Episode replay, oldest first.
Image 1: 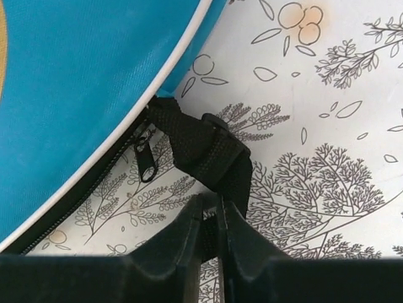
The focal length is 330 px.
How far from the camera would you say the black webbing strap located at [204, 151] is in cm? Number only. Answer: 12.7
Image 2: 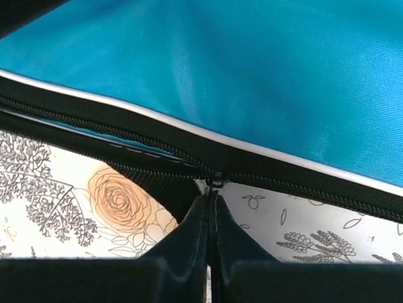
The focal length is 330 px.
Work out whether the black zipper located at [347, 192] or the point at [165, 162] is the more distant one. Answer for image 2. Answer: point at [165, 162]
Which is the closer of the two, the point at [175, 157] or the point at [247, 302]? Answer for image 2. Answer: point at [247, 302]
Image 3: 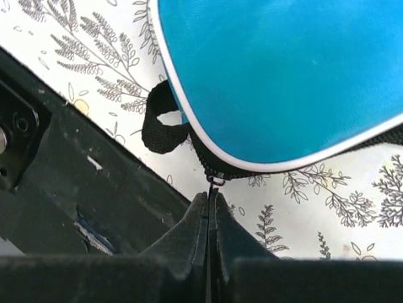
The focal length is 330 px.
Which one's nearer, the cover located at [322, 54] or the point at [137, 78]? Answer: cover located at [322, 54]
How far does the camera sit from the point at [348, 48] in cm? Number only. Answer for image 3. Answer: 11.4
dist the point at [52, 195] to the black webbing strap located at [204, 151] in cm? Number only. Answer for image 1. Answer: 5.8
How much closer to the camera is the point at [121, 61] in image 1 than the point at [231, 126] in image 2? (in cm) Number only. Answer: 2.6
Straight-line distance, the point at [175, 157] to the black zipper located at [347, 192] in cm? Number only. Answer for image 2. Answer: 7.1
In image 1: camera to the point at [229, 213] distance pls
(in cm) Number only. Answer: 11.9
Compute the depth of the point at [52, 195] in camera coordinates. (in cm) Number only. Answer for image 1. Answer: 12.2
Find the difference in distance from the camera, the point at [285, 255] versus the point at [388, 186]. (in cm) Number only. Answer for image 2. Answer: 3.5
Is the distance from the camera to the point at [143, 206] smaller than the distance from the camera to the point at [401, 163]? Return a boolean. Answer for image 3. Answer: false
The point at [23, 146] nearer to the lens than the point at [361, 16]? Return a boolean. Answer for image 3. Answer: false
